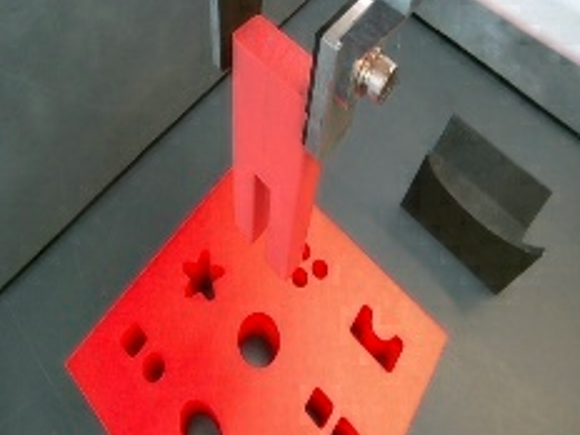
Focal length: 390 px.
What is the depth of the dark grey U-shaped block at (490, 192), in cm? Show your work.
Physical size: about 11.5 cm
Edge pixels: (446, 248), (515, 162)
Size in the image = sqrt((515 - 446)^2 + (248 - 162)^2) = 110 px
Depth = focal length * physical size / size in the image = 390 * 11.5 / 110 = 40.8 cm
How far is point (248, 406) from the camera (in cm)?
30.6
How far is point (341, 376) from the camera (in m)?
0.318
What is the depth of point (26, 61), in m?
0.383
